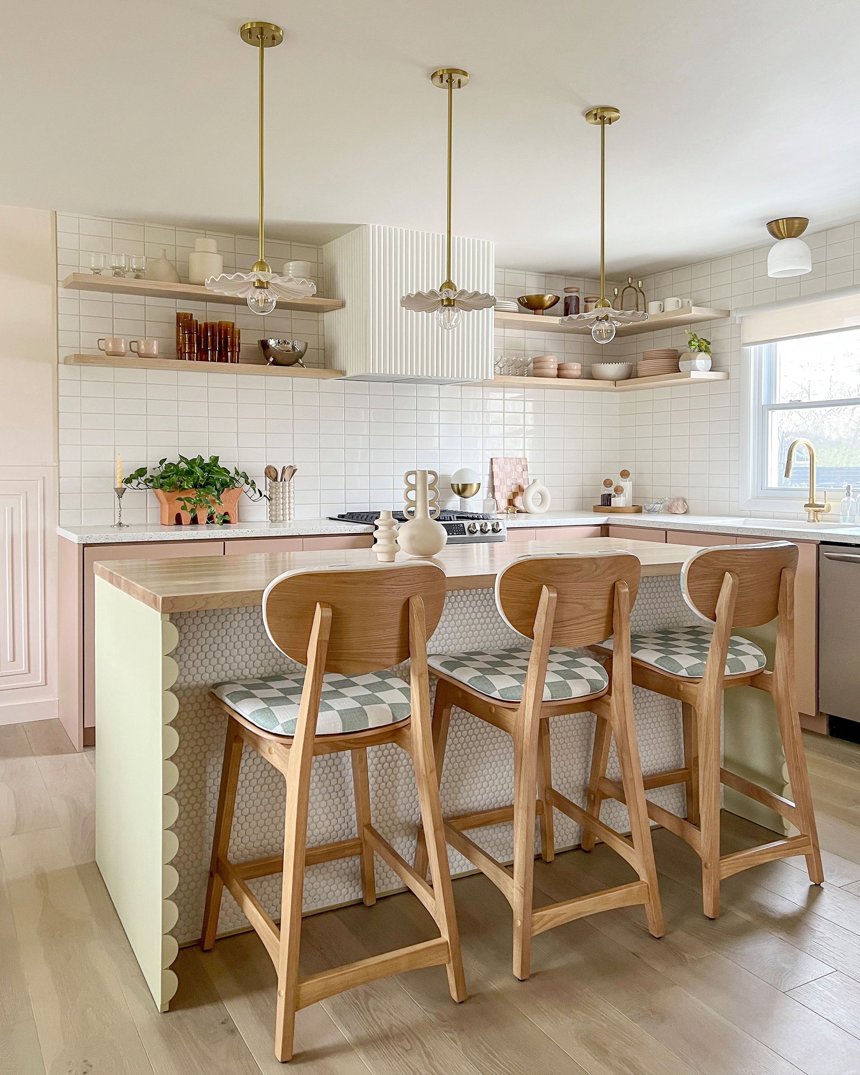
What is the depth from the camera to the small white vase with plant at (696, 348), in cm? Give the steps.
Opposite edges: (690, 331), (690, 371)
Physical size across the line of sight: about 23.3 cm
Size in pixels = 371 - 331 = 40 px
Focal length: about 860 px
Distance from the camera = focal length * physical size / size in pixels = 860 * 23.3 / 40 = 500.9 cm
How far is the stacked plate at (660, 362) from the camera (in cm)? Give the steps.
Opposite edges: (636, 363), (679, 359)
Physical size across the line of sight: about 25.8 cm
Size in pixels = sqrt((679 - 636)^2 + (363 - 359)^2) = 43 px
Distance from the camera = focal length * physical size / size in pixels = 860 * 25.8 / 43 = 516.0 cm
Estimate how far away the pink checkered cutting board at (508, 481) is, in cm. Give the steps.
Opposite edges: (503, 457), (503, 511)
Physical size across the line of sight: about 33.1 cm
Size in pixels = 511 - 457 = 54 px
Distance from the camera = focal length * physical size / size in pixels = 860 * 33.1 / 54 = 527.1 cm
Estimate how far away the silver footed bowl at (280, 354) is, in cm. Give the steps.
Opposite edges: (258, 342), (307, 346)
Physical size across the line of sight: about 25.2 cm
Size in pixels = sqrt((307 - 258)^2 + (346 - 342)^2) = 49 px
Distance from the camera = focal length * physical size / size in pixels = 860 * 25.2 / 49 = 442.3 cm
